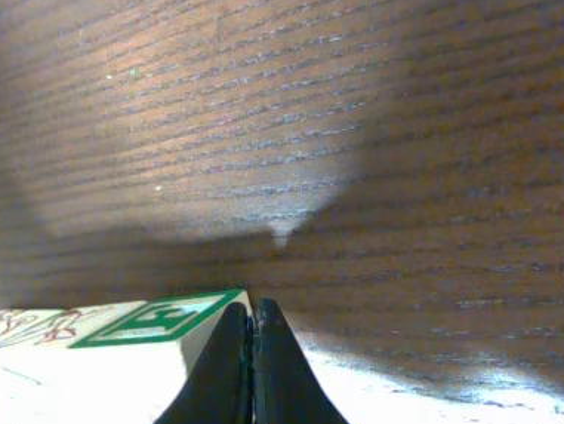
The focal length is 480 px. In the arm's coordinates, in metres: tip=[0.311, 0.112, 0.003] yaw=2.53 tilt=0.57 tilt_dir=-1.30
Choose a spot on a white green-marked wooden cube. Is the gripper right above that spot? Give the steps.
White green-marked wooden cube: pixel (96, 384)
Where the gripper would land: (271, 317)
Gap right in the image: about -0.024 m
Gap up in the image: about -0.007 m
Image right, in the arm's axes = (cos(yaw), sin(yaw)) = (cos(2.53), sin(2.53)) = (-0.819, 0.574)
Image up, in the arm's axes = (-sin(yaw), cos(yaw)) = (-0.574, -0.819)
Move = gap right * image right + gap up * image up = -0.024 * (-0.819, 0.574) + (-0.007) * (-0.574, -0.819) = (0.024, -0.008) m
Target = tip + move = (0.311, 0.112) + (0.024, -0.008) = (0.335, 0.104) m
Length of the move = sqrt(0.024^2 + (-0.008)^2) = 0.025 m
Lined up (within 0.02 m)? 0.025 >= 0.02, so no
